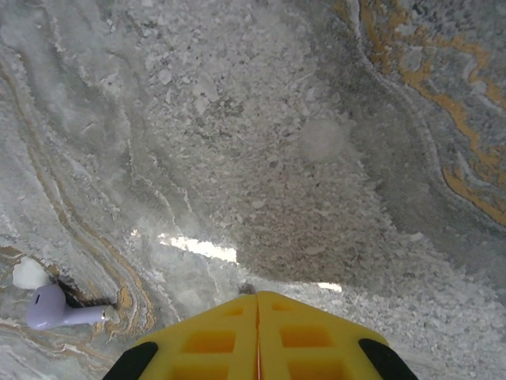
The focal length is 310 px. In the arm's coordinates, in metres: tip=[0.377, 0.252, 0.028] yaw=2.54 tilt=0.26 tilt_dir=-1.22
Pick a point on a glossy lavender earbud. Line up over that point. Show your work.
Glossy lavender earbud: at (50, 312)
Spot straight below the gripper: (264, 284)
Gap right in the image ~ -0.081 m
Gap up in the image ~ -0.016 m
Image right, in the arm's axes = (cos(yaw), sin(yaw)) = (cos(2.54), sin(2.54)) = (-0.824, 0.566)
Image up, in the arm's axes = (-sin(yaw), cos(yaw)) = (-0.566, -0.824)
Move = gap right * image right + gap up * image up = -0.081 * (-0.824, 0.566) + (-0.016) * (-0.566, -0.824) = (0.076, -0.033) m
New position = tip + move = (0.377, 0.252) + (0.076, -0.033) = (0.453, 0.219) m
Length of the move = sqrt(0.076**2 + (-0.033)**2) = 0.083 m
Lined up before moving (within 0.02 m)? 0.083 >= 0.02, so no
